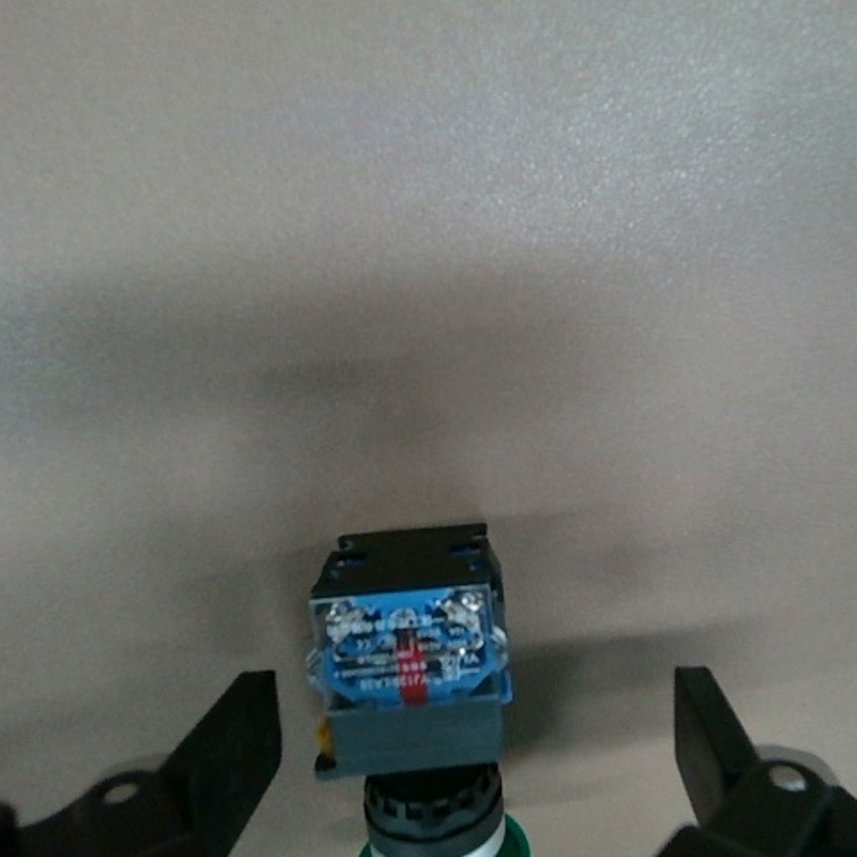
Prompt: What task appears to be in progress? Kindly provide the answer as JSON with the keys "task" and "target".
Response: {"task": "positioning an open gripper around an object, possibly to grasp it", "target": "small blue, grey and black device with a ribbed black collar"}

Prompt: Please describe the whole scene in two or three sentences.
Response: A small device with a blue, clear-covered face and a red stripe sits near the bottom centre of a plain greyish-beige surface, with a ribbed black collar and a bit of green visible beneath it. Two black gripper fingers extend into view from the lower left and lower right corners. Soft shadows fall across the otherwise empty surface.

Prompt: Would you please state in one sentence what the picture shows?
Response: The picture shows a small blue, grey and black electrical-looking component on a plain surface, between the two open black fingers of a gripper.

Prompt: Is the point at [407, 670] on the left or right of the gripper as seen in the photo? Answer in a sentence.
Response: To line up with the point at [407, 670], the gripper must shift left.

